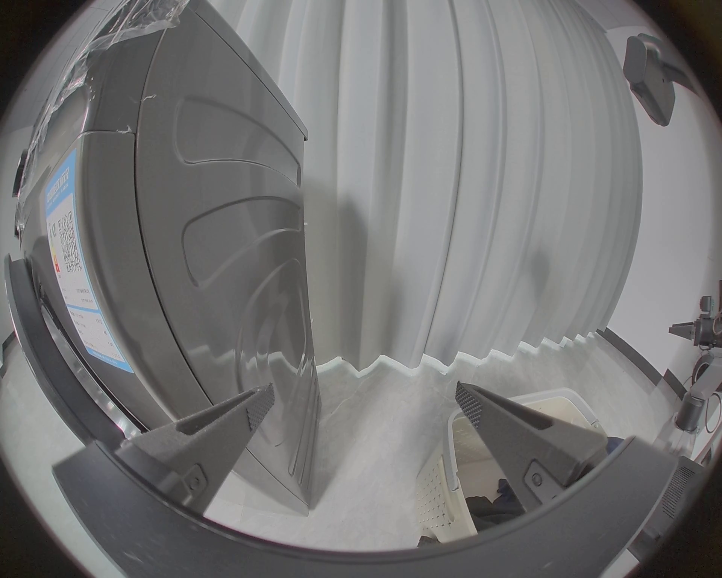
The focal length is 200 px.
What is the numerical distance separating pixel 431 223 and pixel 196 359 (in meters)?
0.64

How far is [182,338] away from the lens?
0.297 feet

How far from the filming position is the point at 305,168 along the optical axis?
0.49m

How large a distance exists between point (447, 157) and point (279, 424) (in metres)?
0.74

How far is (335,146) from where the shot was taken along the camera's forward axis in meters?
0.52

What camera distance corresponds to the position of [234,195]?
14.1 centimetres

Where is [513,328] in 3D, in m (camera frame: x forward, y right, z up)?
(0.816, 0.764, -0.201)

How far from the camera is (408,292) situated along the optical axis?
2.353 ft

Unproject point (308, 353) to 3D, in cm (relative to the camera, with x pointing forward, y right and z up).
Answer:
(47.0, -12.9, -16.5)

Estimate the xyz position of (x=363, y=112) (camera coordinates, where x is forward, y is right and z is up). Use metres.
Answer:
(0.439, 0.009, 0.497)

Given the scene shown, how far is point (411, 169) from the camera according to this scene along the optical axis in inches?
21.94

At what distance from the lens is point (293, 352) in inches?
13.03

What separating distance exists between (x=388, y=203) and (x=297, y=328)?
1.471 ft

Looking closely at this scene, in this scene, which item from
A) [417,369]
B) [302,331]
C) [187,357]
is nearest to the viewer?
[187,357]

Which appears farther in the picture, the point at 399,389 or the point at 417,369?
the point at 417,369

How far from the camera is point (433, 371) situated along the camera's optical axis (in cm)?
82.9

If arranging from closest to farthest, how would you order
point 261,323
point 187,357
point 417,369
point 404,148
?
point 187,357 → point 261,323 → point 404,148 → point 417,369

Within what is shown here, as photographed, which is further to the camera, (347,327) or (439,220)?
(347,327)

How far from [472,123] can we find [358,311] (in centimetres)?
76.5

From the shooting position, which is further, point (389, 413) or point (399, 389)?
point (399, 389)

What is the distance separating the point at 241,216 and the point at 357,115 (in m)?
0.53

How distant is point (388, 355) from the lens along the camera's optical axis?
0.87 m

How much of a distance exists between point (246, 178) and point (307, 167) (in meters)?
0.42
